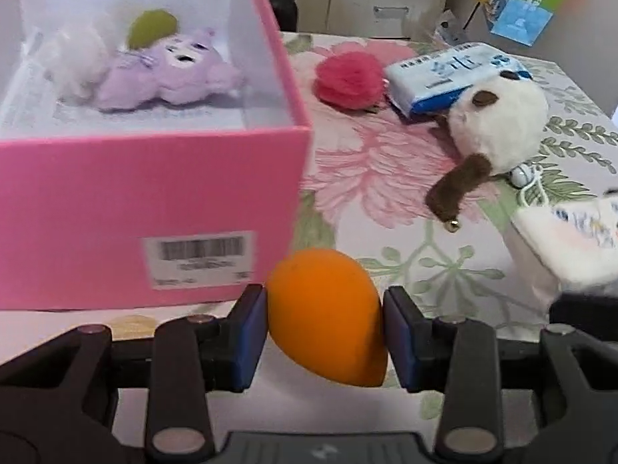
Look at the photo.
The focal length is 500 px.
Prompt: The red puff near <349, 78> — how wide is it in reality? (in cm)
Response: 5.3

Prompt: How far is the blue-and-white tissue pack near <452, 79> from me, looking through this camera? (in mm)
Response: 390

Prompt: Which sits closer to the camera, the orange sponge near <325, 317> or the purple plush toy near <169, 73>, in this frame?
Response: orange sponge

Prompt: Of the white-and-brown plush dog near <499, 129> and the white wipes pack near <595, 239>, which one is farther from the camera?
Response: white-and-brown plush dog

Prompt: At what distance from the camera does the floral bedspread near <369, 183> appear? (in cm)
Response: 34.1

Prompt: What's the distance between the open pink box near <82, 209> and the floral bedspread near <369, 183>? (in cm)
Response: 20.4

